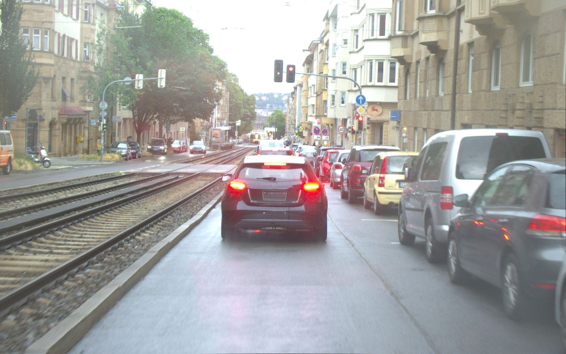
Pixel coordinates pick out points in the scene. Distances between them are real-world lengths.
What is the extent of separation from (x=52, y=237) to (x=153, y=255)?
3828 mm

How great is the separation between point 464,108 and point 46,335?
30888mm

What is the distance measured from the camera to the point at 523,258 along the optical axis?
9333 millimetres

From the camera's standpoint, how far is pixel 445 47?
139 feet

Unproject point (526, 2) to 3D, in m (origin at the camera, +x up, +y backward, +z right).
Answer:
(4.44, -26.48, 6.43)

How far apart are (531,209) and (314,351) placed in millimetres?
2334

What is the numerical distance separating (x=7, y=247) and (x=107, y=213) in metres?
7.51

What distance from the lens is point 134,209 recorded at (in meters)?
24.0

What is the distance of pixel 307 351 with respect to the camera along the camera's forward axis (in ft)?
25.8

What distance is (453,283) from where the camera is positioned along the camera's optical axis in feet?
38.3

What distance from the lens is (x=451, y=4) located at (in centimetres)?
3968

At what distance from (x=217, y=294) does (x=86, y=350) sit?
3.06 metres

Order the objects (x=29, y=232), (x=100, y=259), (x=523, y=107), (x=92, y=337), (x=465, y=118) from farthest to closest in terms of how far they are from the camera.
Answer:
(x=465, y=118) → (x=523, y=107) → (x=29, y=232) → (x=100, y=259) → (x=92, y=337)

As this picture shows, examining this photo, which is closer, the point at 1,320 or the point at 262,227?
the point at 1,320

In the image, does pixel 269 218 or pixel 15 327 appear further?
pixel 269 218

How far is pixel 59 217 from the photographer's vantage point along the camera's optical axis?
20407 millimetres

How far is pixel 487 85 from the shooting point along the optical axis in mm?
33575

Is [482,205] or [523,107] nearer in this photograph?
[482,205]

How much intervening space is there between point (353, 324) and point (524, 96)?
20.2m

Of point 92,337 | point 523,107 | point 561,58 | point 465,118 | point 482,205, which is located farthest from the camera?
point 465,118

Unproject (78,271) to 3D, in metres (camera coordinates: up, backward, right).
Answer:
(-1.20, -12.48, -2.50)

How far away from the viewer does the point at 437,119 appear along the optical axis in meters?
44.4

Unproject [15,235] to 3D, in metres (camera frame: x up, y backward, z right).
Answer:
(-1.02, -16.79, -4.42)
